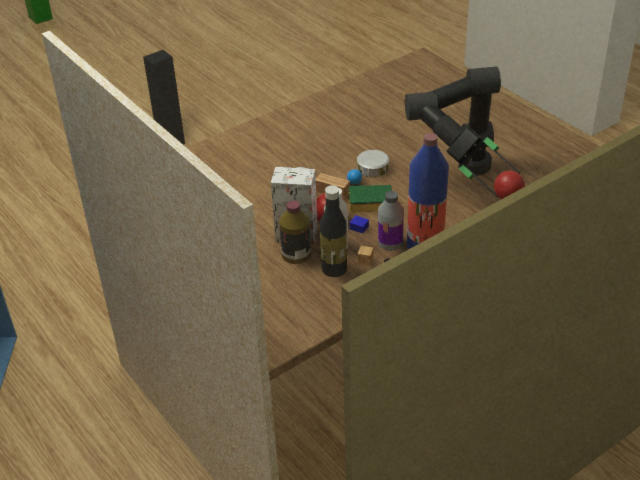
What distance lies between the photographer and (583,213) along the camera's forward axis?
6.218 ft

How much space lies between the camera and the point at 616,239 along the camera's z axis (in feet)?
6.695

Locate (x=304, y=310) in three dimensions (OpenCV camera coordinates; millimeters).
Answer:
(-35, 157, 2159)

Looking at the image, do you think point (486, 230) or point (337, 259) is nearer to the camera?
point (486, 230)

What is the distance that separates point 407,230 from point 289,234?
0.931ft

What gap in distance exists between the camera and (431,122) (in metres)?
2.327

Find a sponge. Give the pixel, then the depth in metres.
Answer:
(367, 197), 2.415 metres

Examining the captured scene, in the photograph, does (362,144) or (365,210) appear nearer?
(365,210)

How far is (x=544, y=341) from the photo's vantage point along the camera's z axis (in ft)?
6.816

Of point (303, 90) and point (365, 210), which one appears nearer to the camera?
point (365, 210)

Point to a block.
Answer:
(332, 180)

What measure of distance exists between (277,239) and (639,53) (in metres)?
2.638

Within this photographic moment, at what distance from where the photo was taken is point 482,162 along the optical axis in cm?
251.1

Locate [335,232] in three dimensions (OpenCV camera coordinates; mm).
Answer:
(35, -17, 2155)

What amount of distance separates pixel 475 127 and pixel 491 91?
11.7 cm

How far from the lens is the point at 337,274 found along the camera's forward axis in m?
2.236

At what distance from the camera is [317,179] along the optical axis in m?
2.466

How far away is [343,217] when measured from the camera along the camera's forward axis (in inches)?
85.09

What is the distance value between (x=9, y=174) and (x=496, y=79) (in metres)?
2.160
